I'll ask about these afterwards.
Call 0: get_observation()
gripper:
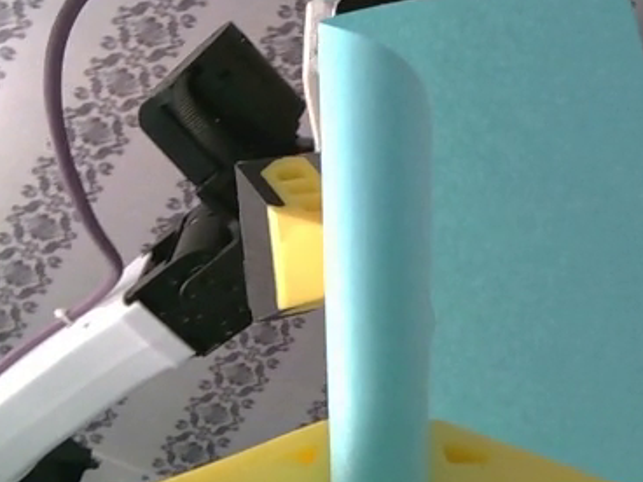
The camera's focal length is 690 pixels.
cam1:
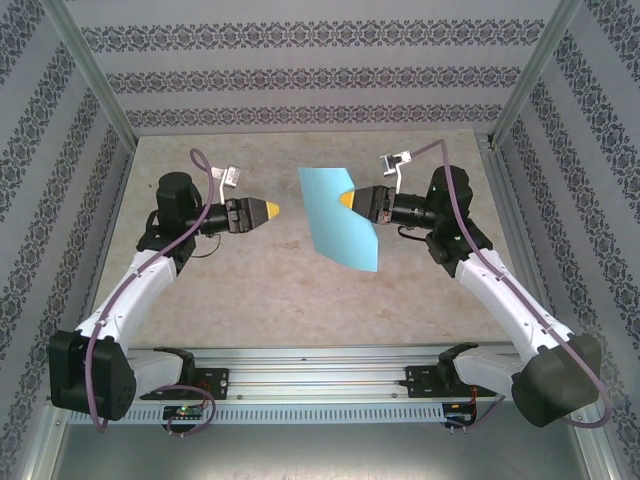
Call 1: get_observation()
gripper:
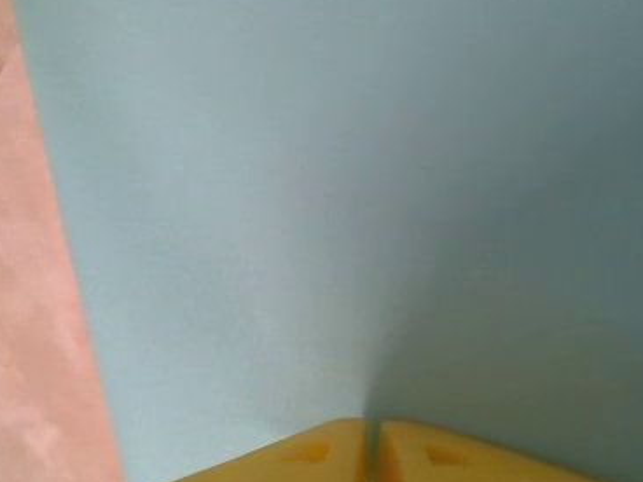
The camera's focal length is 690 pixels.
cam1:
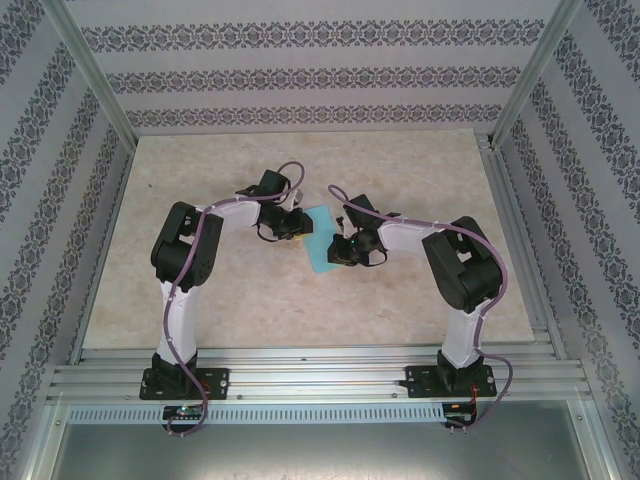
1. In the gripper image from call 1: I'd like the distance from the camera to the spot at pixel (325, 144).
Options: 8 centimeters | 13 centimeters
8 centimeters
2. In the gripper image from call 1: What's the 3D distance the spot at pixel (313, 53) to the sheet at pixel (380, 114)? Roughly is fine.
1 centimeter
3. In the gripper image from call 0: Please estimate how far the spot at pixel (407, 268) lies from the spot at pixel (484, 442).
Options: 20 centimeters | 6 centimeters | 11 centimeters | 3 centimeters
3 centimeters
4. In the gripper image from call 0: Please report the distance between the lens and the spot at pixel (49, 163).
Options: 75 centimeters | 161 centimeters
75 centimeters
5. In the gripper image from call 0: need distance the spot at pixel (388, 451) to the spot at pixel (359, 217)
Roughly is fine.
2 centimeters
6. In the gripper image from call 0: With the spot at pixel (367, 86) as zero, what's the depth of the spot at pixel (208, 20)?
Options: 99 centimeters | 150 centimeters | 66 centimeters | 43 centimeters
66 centimeters
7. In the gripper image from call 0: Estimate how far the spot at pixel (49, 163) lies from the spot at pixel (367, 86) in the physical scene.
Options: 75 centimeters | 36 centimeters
75 centimeters
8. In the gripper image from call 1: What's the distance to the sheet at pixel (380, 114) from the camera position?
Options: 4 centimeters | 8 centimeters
8 centimeters
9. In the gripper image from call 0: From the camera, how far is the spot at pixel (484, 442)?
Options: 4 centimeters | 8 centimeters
8 centimeters
